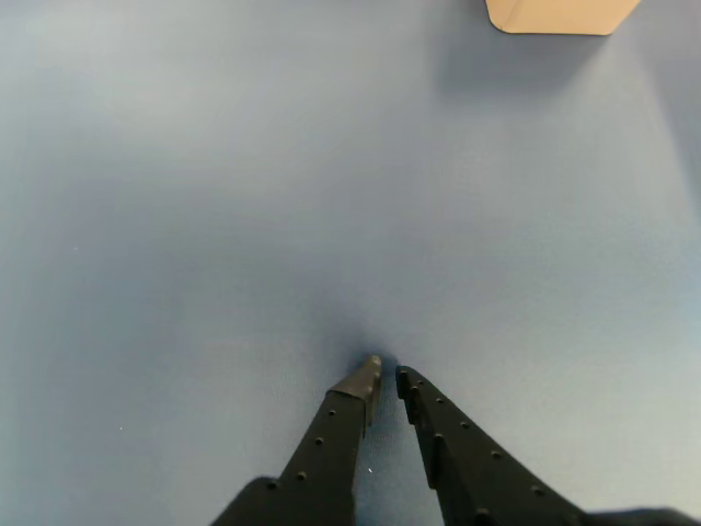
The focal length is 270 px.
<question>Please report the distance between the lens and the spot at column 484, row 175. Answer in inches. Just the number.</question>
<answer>4.9</answer>
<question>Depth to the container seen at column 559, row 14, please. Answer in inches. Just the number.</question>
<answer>4.9</answer>
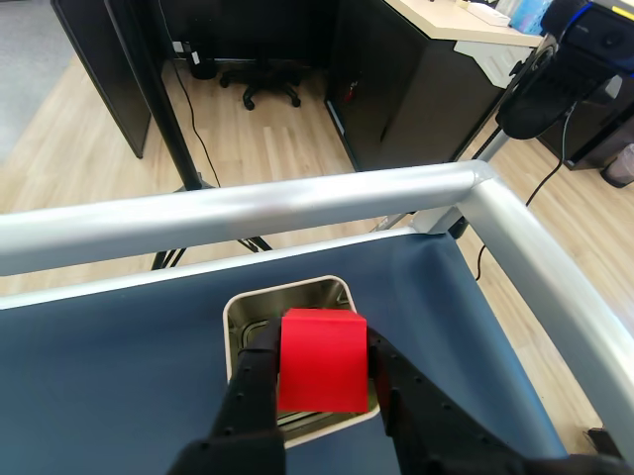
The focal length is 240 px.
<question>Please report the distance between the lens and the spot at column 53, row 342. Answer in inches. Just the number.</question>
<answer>8.2</answer>
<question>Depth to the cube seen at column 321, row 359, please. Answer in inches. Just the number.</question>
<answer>4.2</answer>
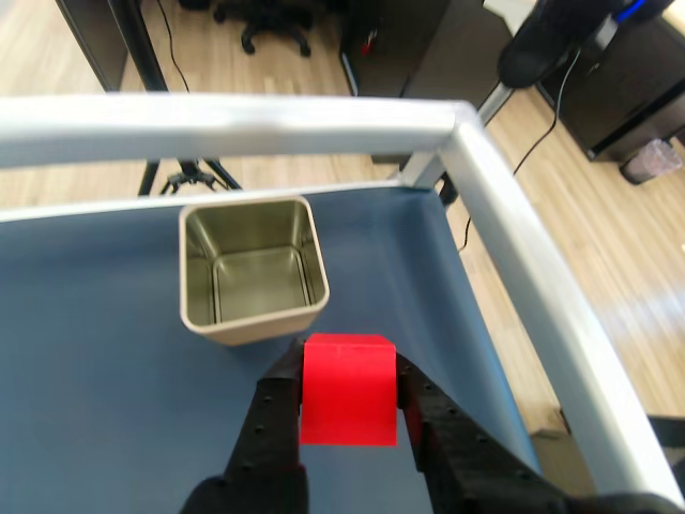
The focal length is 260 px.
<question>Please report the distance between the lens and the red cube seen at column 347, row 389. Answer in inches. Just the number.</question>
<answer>4.1</answer>
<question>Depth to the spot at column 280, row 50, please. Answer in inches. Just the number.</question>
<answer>49.9</answer>
